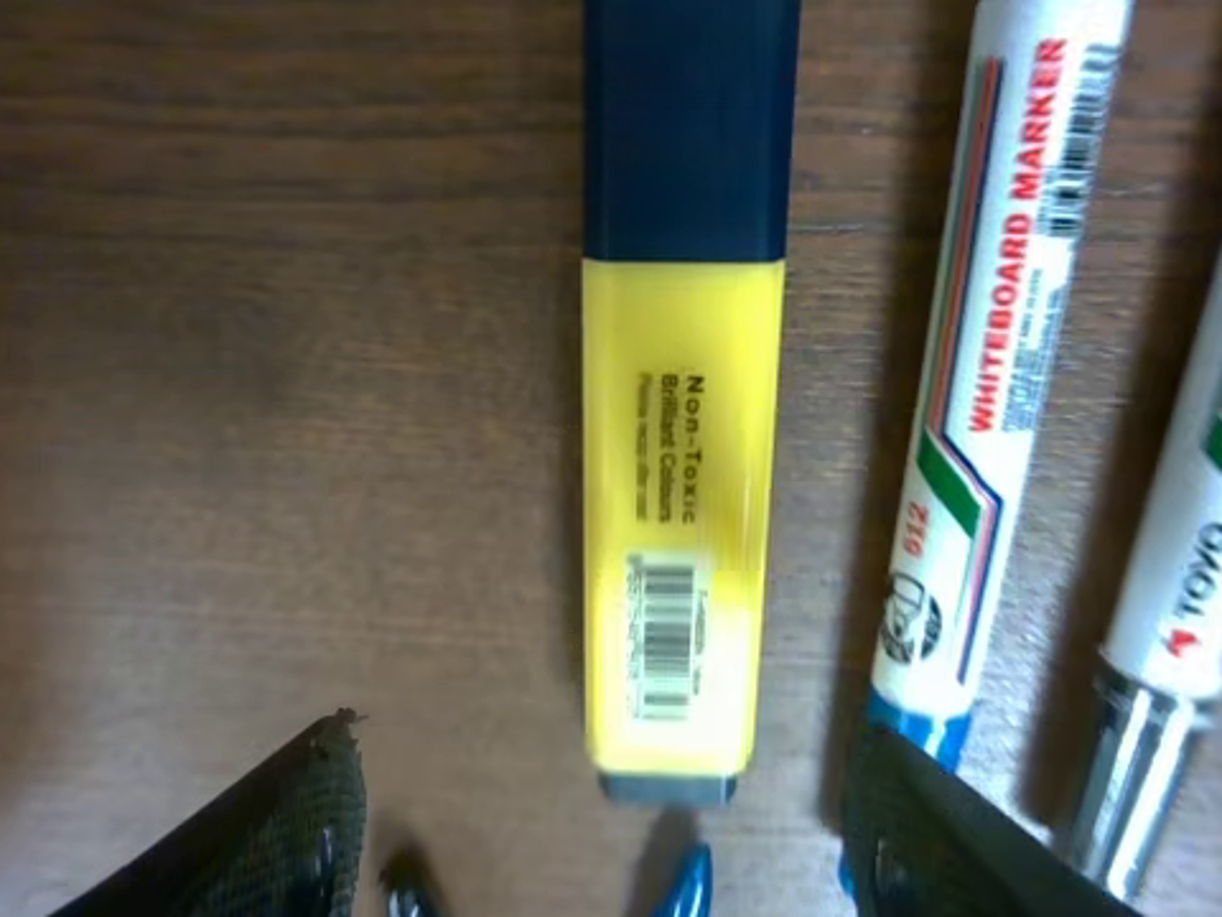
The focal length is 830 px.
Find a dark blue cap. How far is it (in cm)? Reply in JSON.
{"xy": [691, 59], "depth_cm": 9.2}
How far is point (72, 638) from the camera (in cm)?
14.1
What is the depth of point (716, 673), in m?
0.118
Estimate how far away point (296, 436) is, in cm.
12.8
